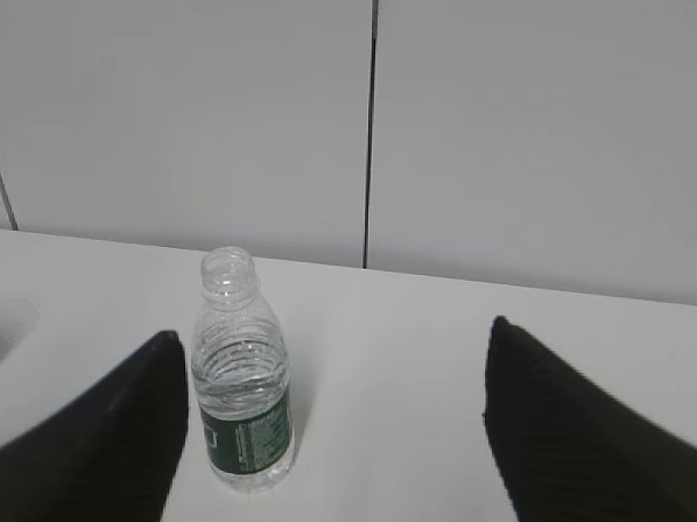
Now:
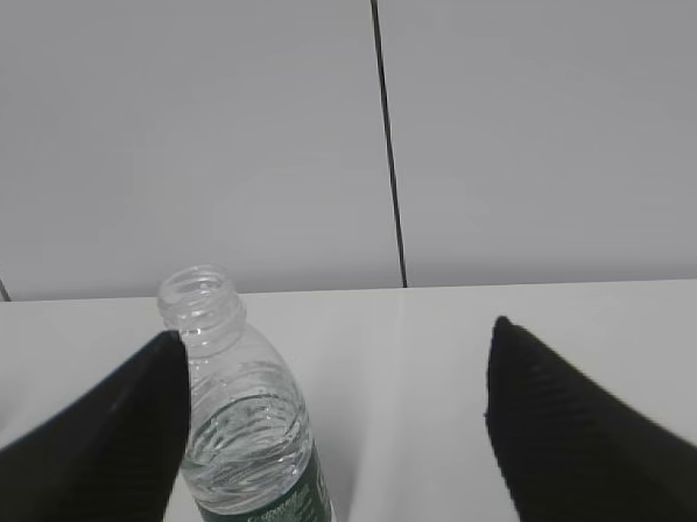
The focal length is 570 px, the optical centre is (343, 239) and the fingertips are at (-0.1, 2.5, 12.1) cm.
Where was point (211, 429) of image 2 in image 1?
[218, 357]
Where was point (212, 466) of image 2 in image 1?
[215, 384]
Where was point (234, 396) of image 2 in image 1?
[239, 338]
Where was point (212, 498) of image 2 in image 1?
[213, 405]
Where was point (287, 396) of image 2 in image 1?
[276, 345]
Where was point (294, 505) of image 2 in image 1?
[271, 419]
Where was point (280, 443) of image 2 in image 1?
[267, 376]
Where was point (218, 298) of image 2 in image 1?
[243, 273]
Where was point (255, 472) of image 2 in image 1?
[247, 393]
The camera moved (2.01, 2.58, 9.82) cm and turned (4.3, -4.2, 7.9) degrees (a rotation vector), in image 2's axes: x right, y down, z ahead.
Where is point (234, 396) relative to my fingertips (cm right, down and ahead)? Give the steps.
In image 1: (239, 338)
Lens distortion: small
Without the rotation = (239, 338) rotated by (-4.3, 4.2, -7.9) degrees = (298, 392)
Parallax in x = 298 - 234 = 64 px
Pixels from centre = 298 - 343 = -45 px
Depth = (focal length * move right - pixels from centre * move ahead) / parallax = (570 * 2.01 - (-45) * 9.82) / 64 = (1145.7 - (-441.9)) / 64 = 1587.6 / 64 = 24.8 cm
Right of the camera = (x - centre x) * depth / focal length = (234 - 343) * 24.8 / 570 = -4.7 cm
Down from the camera = (y - centre y) * depth / focal length = (396 - 239) * 24.8 / 570 = 6.8 cm
From the fingertips = (right, down, depth) - fingertips = (-4.7, 6.8, 24.8) - (-0.1, 2.5, 12.1) = (-4.6, 4.3, 12.7) cm
Would the fingertips close on that exact spot? no
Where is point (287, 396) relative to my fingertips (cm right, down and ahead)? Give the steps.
In image 1: (276, 345)
Lens distortion: small
Without the rotation = (276, 345) rotated by (-4.3, 4.2, -7.9) degrees = (335, 395)
Parallax in x = 335 - 287 = 48 px
Pixels from centre = 335 - 343 = -8 px
Depth = (focal length * move right - pixels from centre * move ahead) / parallax = (570 * 2.01 - (-8) * 9.82) / 48 = (1145.7 - (-78.56)) / 48 = 1224.26 / 48 = 25.5 cm
Right of the camera = (x - centre x) * depth / focal length = (287 - 343) * 25.5 / 570 = -2.5 cm
Down from the camera = (y - centre y) * depth / focal length = (396 - 239) * 25.5 / 570 = 7.0 cm
From the fingertips = (right, down, depth) - fingertips = (-2.5, 7.0, 25.5) - (-0.1, 2.5, 12.1) = (-2.4, 4.5, 13.4) cm
Would the fingertips close on that exact spot? no
